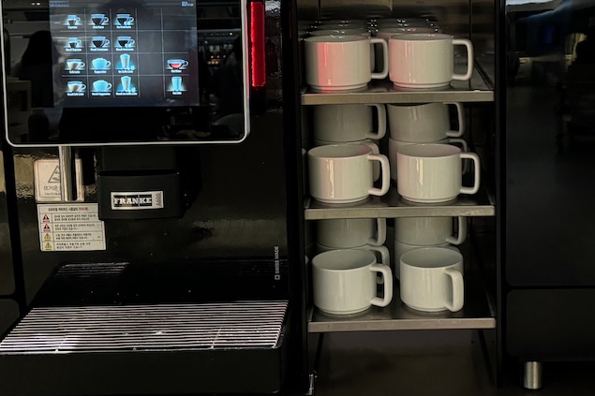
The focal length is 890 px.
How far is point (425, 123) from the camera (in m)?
1.384
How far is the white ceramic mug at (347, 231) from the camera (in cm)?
144.3
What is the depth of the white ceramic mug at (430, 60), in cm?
130.2
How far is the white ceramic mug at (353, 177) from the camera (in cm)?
133.0
